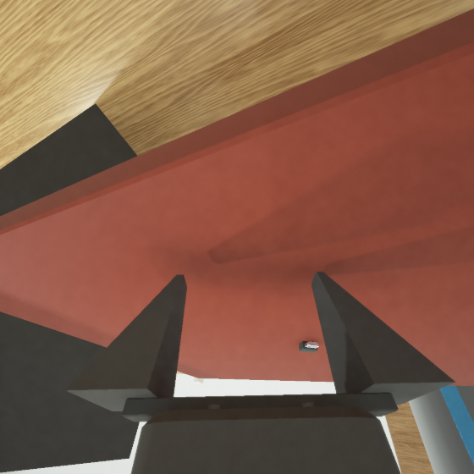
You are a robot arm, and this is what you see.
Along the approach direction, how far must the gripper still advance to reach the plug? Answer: 1.2 cm
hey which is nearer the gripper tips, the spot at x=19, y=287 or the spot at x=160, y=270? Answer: The spot at x=160, y=270
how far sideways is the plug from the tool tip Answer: Right: 7.6 cm
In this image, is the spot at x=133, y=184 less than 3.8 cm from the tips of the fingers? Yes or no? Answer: No
